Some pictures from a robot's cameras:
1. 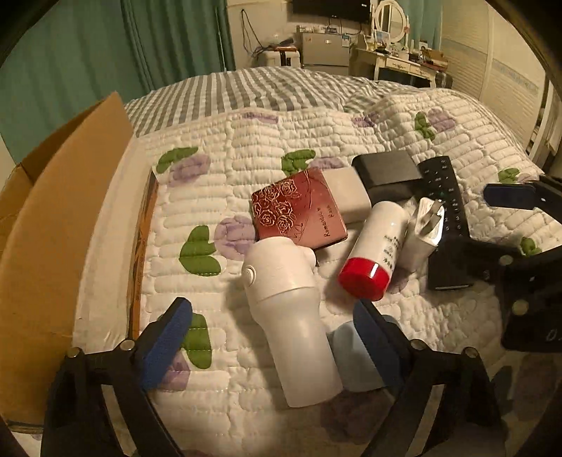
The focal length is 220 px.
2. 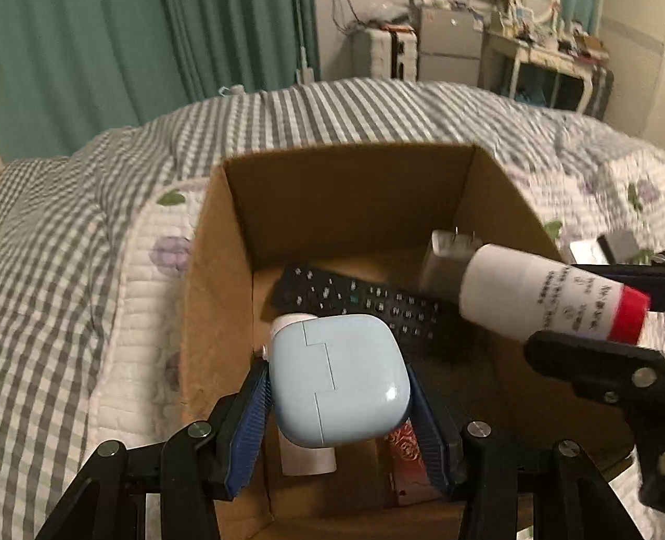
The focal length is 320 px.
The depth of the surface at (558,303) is 4 inches.
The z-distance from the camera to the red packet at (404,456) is 7 inches.
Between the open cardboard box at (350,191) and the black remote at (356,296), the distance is 3 inches.
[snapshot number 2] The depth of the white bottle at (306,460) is 6 inches.
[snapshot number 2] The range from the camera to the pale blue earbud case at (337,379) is 4 inches.
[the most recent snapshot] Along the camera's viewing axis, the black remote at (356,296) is 9 inches out.
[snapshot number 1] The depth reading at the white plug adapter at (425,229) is 5 inches.
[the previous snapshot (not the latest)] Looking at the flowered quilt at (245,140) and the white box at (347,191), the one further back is the flowered quilt.
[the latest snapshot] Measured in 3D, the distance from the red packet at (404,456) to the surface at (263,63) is 88 inches.
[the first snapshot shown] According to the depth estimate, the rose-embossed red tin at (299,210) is 7 inches from the camera.
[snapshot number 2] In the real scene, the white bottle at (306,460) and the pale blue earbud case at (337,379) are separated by 4 inches, point to point.
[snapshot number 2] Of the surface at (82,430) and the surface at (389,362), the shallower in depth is the surface at (389,362).
